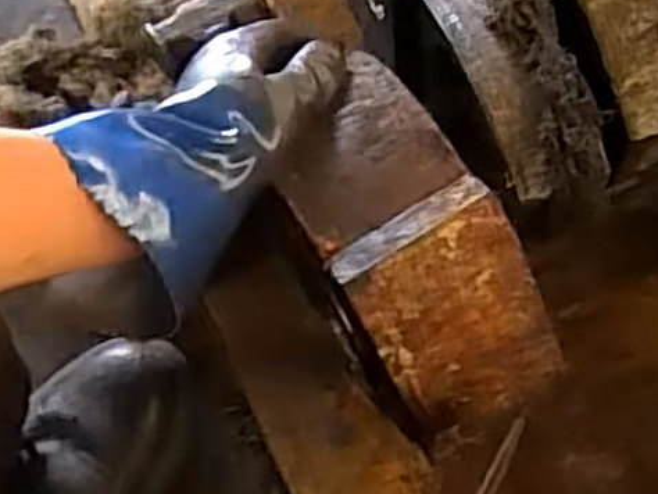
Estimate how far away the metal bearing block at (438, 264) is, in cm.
47.7
